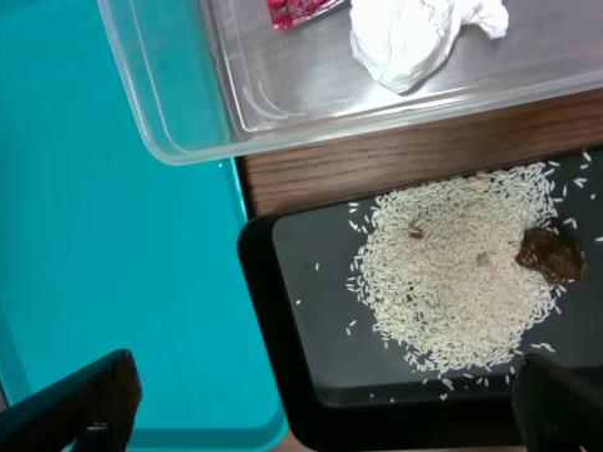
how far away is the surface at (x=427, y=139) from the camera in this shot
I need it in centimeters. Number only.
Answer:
27.2
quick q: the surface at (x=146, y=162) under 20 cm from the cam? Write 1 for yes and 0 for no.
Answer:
0
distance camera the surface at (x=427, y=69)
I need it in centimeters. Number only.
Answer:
22.9
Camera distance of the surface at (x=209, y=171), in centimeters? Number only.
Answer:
32.0
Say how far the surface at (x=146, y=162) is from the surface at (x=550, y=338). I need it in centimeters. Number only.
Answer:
33.1
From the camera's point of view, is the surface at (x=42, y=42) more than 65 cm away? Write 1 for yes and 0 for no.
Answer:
0
